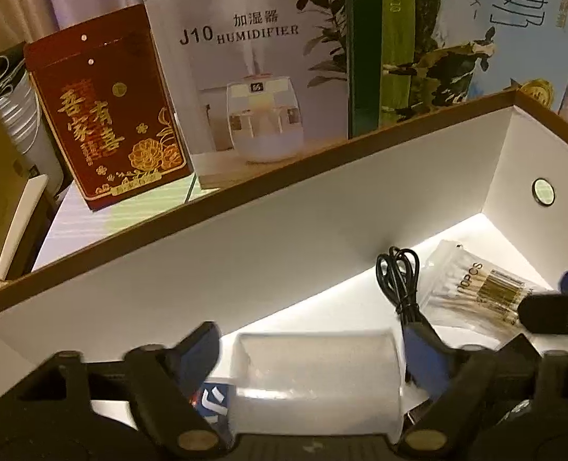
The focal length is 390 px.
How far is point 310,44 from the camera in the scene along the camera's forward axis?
24.4 cm

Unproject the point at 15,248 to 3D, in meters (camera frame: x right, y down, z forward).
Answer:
(-0.686, 0.044, 0.823)

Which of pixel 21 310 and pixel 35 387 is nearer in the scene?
pixel 35 387

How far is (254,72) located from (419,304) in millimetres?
194

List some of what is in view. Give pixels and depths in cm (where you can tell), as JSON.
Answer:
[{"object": "white translucent cylinder", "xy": [317, 389]}, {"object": "coiled black cable", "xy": [398, 279]}, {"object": "white humidifier carton", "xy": [260, 60], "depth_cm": 25.2}, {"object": "red tin", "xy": [108, 122], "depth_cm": 28.9}]

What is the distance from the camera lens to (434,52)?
245mm

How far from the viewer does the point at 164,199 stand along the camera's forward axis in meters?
0.341

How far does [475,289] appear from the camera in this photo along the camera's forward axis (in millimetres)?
218

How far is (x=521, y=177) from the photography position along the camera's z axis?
0.230 meters

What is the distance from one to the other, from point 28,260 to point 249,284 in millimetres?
979

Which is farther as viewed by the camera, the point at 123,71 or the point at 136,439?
the point at 123,71

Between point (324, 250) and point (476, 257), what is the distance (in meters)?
0.106

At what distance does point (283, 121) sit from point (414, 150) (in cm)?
12.3

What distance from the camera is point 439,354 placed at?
0.107 metres

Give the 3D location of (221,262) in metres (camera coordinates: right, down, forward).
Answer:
(-0.031, 0.016, 0.195)

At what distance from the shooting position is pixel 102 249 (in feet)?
0.522

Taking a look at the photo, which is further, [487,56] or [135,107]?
[135,107]

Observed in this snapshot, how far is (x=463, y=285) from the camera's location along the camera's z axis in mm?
223
